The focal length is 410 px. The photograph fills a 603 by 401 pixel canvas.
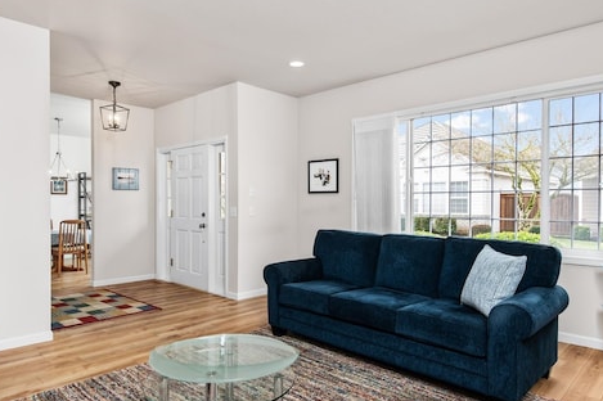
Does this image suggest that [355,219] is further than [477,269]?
Yes

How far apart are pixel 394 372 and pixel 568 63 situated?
292 cm

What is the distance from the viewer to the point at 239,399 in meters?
1.94

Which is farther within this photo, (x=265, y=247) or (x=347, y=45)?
(x=265, y=247)

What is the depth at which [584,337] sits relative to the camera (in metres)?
3.46

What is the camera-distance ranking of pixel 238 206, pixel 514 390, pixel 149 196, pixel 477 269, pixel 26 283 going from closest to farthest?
1. pixel 514 390
2. pixel 477 269
3. pixel 26 283
4. pixel 238 206
5. pixel 149 196

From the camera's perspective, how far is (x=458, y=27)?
11.5ft

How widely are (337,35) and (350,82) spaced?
4.63ft

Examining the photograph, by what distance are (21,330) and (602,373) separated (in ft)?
14.6

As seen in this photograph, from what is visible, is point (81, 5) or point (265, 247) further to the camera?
point (265, 247)

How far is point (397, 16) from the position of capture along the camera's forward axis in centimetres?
330

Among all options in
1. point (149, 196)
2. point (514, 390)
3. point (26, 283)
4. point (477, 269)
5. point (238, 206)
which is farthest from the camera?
point (149, 196)

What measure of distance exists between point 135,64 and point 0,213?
2.04 metres

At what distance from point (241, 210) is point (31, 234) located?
2.24 metres

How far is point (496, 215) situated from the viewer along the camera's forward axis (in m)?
4.04

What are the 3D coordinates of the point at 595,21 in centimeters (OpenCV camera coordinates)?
(235, -143, 337)

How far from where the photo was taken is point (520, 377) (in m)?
2.30

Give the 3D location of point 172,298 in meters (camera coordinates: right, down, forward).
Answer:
(-1.62, 1.24, 5.10)

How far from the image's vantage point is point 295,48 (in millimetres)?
3951

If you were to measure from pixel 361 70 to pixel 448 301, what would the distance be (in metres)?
2.71

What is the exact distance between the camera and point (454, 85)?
4.22 meters

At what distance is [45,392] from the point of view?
251cm

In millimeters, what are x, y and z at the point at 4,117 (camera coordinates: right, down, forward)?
(-2407, -670, 3273)
